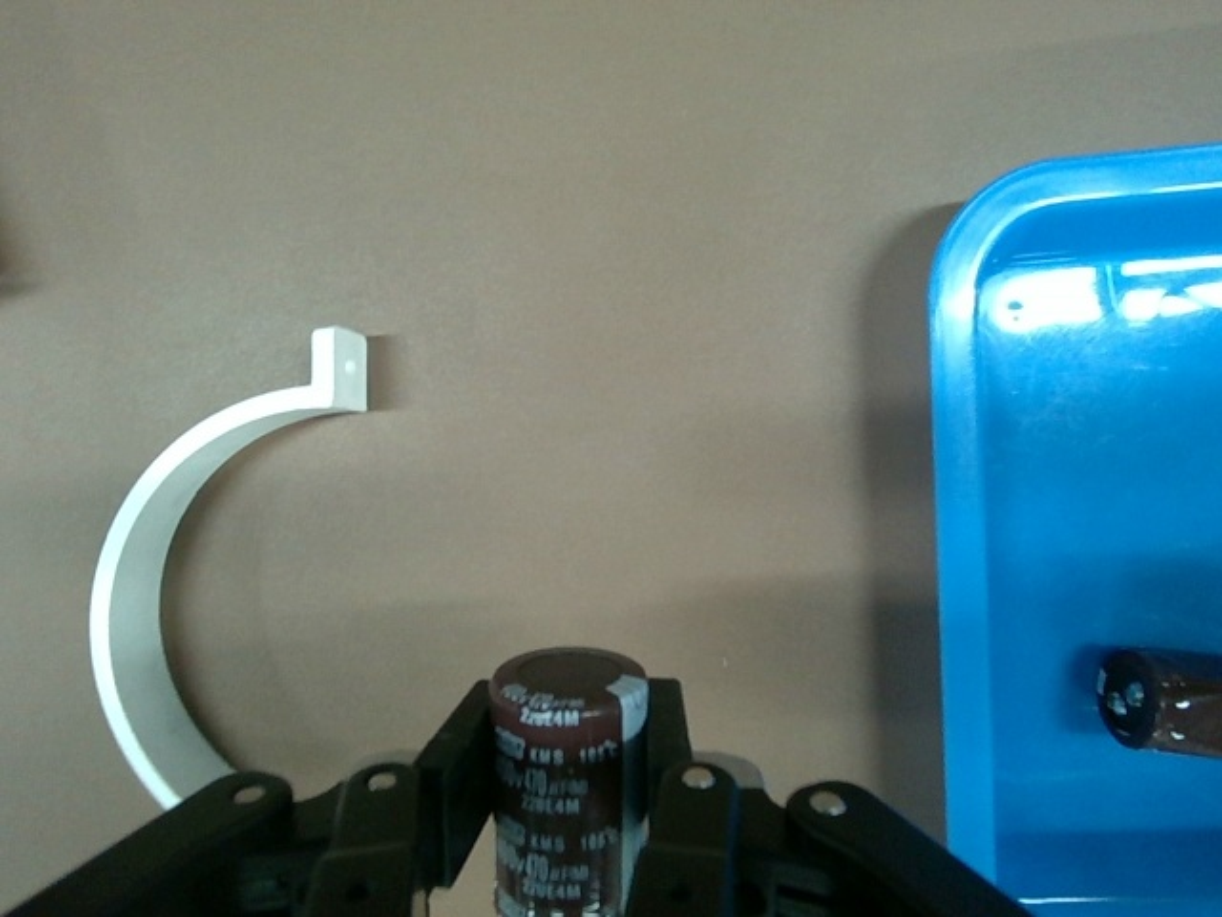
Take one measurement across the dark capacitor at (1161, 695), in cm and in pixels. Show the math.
Actual size: about 3.0 cm
Edges: (1156, 749), (1166, 652)
Size in pixels = sqrt((1166 - 1156)^2 + (749 - 652)^2) = 98 px
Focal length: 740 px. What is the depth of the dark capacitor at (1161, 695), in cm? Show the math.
Distance = focal length * actual size / size in pixels = 740 * 3.0 / 98 = 22.7 cm
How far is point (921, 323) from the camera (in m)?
0.238
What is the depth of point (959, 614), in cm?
21.4
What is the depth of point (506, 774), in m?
0.134
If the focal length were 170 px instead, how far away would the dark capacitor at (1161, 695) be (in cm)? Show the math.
Distance = focal length * actual size / size in pixels = 170 * 3.0 / 98 = 5.2 cm
